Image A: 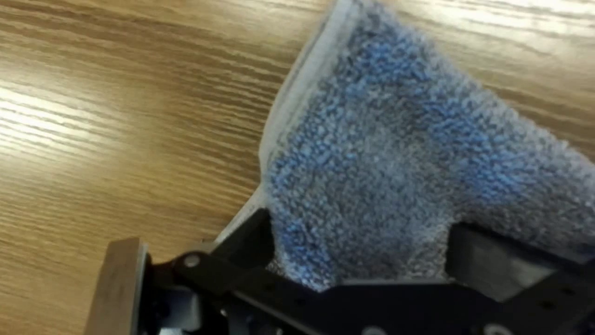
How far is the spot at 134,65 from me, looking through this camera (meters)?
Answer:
0.155
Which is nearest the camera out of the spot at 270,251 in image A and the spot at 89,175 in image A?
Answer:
spot at 270,251 in image A
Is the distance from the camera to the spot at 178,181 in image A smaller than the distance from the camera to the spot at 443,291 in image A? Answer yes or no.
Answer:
No
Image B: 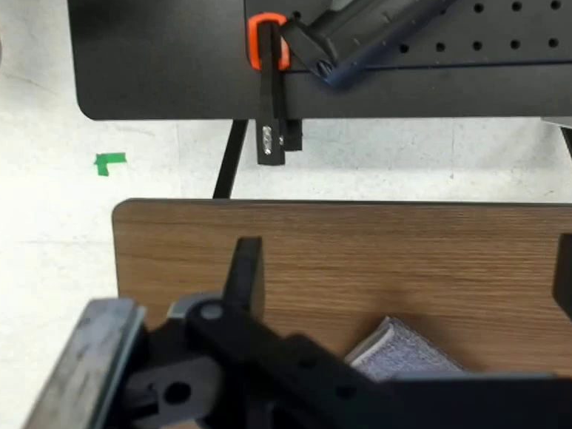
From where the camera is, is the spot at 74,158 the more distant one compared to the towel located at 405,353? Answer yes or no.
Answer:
Yes
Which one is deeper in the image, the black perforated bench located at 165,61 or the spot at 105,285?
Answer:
spot at 105,285
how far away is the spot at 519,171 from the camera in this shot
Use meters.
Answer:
1.205
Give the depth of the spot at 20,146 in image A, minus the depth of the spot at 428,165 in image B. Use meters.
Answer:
-1.065
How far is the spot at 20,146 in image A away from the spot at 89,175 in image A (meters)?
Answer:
0.040
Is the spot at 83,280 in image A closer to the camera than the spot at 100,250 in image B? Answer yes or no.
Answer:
Yes
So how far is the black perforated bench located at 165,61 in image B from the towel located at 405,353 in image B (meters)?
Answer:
0.332
